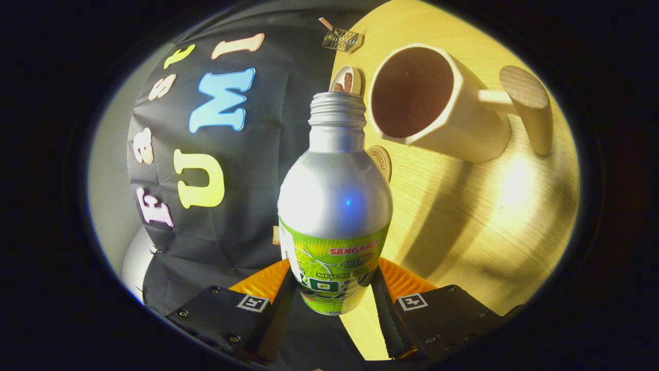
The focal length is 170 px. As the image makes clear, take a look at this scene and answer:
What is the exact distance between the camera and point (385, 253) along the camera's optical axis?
0.902ft

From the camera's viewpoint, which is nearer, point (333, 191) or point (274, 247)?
point (333, 191)

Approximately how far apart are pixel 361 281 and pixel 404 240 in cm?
16.2

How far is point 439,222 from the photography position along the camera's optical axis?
0.590 feet

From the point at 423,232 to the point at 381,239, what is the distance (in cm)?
15.0

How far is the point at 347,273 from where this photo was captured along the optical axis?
8.9 cm

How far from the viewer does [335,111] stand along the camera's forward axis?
0.071 m

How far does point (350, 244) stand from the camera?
7.8 cm

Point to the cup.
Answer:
(438,103)

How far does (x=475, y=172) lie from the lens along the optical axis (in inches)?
5.23

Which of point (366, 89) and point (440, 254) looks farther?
point (366, 89)

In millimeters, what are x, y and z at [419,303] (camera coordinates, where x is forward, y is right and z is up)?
(62, 45, -67)

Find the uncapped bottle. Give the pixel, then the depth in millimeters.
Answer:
[334, 205], 72 millimeters

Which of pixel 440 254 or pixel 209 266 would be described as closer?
pixel 440 254

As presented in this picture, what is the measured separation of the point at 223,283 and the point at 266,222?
52.0 cm

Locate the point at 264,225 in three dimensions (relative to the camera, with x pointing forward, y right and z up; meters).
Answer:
(0.763, -0.347, -0.187)

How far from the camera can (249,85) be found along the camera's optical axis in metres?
0.511

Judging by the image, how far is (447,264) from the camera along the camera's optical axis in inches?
6.22

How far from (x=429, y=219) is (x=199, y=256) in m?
1.153
